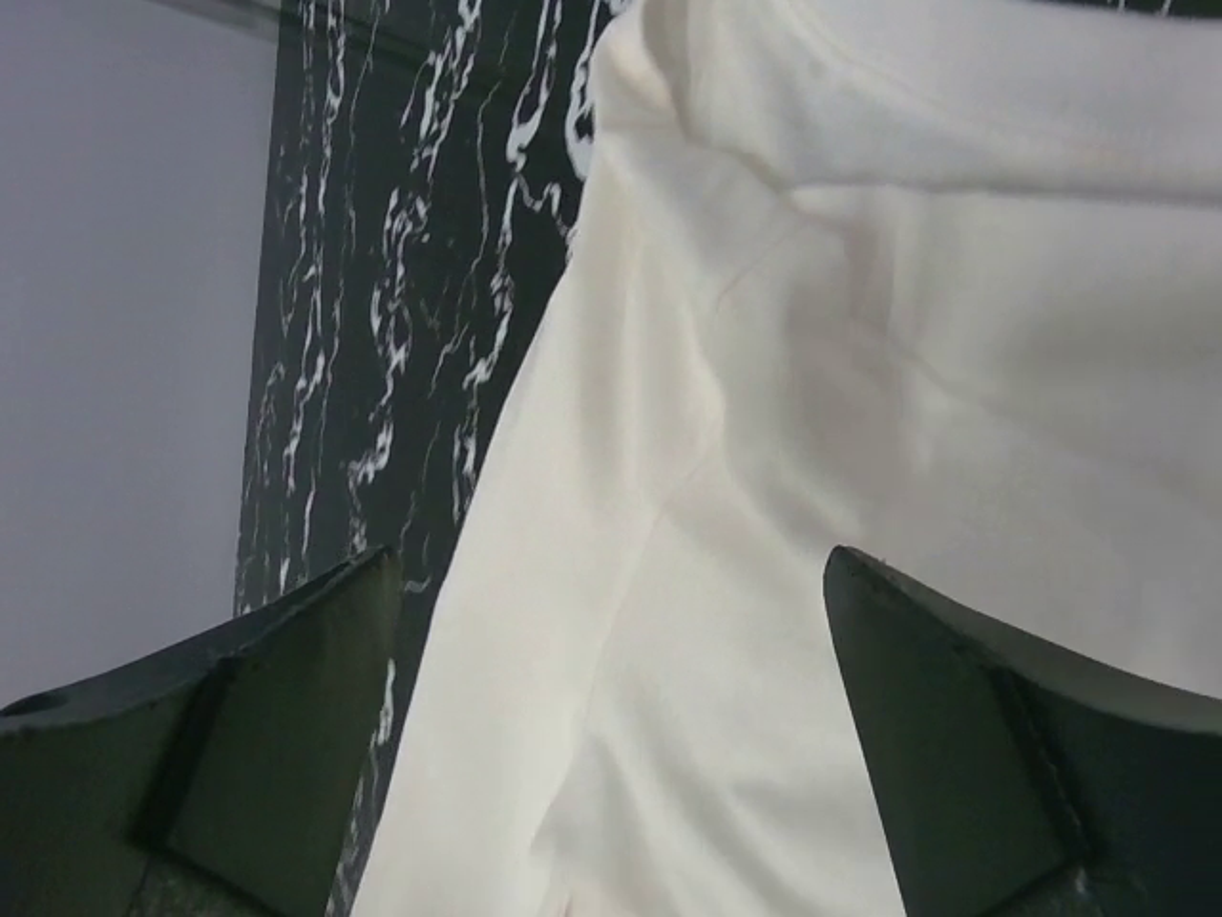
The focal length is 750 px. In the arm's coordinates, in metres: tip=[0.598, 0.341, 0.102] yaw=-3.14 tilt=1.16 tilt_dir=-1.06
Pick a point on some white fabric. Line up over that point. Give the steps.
White fabric: pixel (884, 304)
Spot straight below the gripper: (833, 548)
Gap right in the picture ≈ 0.019 m
Gap up in the picture ≈ 0.063 m
Picture right, in the arm's axes = (cos(yaw), sin(yaw)) = (cos(-3.14), sin(-3.14)) = (-1.000, -0.002)
Picture up, in the arm's axes = (-sin(yaw), cos(yaw)) = (0.002, -1.000)
Move = gap right * picture right + gap up * picture up = 0.019 * (-1.000, -0.002) + 0.063 * (0.002, -1.000) = (-0.019, -0.063) m
Target = tip + move = (0.598, 0.341) + (-0.019, -0.063) = (0.579, 0.278) m
Length of the move = sqrt((-0.019)^2 + (-0.063)^2) = 0.066 m
Already lined up (within 0.02 m)? 0.066 >= 0.02, so no
